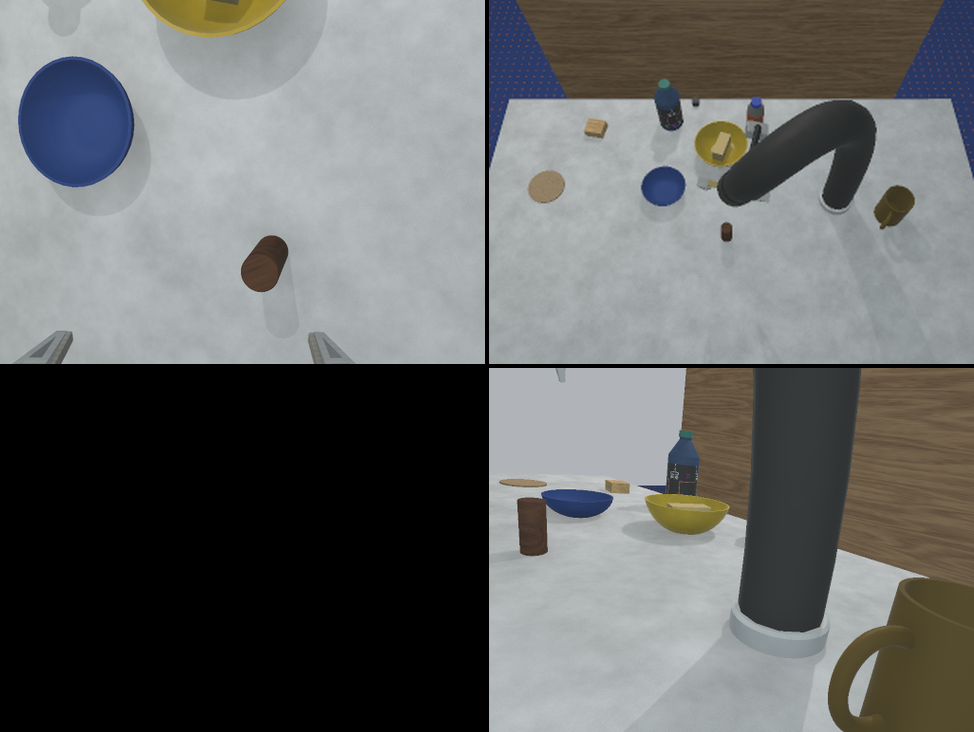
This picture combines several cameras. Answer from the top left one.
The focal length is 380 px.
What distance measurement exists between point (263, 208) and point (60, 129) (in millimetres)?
218

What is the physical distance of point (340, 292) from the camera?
13.33 inches

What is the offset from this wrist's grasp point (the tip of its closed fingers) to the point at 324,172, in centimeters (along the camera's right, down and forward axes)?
(9.1, -6.7, 18.7)

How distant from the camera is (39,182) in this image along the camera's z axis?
0.400 metres

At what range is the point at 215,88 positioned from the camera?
34.8 cm

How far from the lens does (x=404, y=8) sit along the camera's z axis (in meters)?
0.307

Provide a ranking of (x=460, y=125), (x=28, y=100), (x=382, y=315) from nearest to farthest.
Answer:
(x=460, y=125) → (x=382, y=315) → (x=28, y=100)

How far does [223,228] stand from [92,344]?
195 mm

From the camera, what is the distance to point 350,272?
33.5 centimetres

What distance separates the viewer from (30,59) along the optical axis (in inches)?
15.33

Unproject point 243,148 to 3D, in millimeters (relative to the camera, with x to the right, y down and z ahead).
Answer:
(1, -30, 347)

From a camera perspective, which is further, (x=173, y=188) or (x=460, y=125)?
(x=173, y=188)

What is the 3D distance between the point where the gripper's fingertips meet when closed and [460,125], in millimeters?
272

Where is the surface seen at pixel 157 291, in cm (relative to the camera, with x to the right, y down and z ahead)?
(-8.5, 10.9, 38.0)

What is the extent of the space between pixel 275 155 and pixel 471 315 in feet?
0.690

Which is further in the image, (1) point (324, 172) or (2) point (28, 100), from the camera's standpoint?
(2) point (28, 100)

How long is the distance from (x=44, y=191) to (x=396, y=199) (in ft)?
1.137

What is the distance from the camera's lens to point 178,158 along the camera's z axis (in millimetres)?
362

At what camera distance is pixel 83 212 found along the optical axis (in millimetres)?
391

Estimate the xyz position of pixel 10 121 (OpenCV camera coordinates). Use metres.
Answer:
(-0.245, -0.064, 0.401)

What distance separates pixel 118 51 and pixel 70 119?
3.28 inches

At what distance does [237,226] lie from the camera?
1.164 ft

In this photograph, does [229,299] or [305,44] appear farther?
[229,299]

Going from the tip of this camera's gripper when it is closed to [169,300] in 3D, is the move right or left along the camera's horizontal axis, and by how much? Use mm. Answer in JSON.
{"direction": "left", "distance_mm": 53}

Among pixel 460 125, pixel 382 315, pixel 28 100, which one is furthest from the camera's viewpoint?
pixel 28 100

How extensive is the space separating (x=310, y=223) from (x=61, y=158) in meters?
0.249

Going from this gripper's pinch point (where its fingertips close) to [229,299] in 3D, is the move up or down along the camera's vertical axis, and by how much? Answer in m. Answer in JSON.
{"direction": "down", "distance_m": 0.054}
